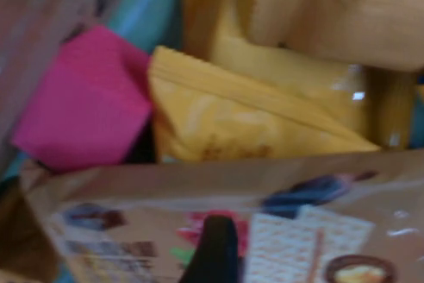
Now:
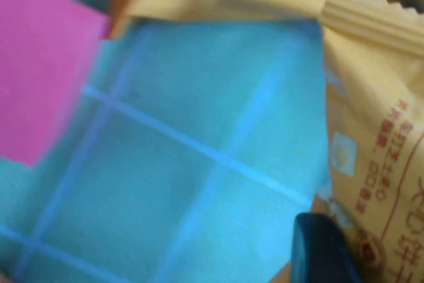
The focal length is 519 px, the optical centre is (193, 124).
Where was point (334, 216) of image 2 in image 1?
moved
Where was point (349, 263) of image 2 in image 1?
on the gripper
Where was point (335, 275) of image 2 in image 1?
on the gripper
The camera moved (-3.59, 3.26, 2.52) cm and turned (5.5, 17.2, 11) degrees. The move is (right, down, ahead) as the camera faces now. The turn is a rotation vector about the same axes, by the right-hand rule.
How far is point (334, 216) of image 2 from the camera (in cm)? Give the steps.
Same point in image 1: it moved, so can't triangulate
Depth ≈ 10.4 cm
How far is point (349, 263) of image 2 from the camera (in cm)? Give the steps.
Same point in image 1: it moves with the camera, so can't triangulate
Depth ≈ 8.8 cm
